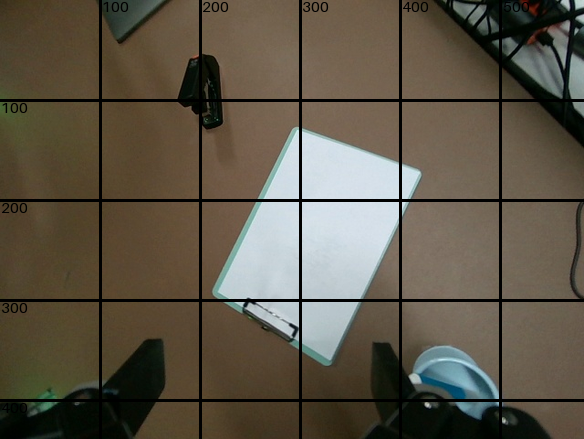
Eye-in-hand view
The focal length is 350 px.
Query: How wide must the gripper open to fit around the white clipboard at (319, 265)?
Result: 22.1 centimeters.
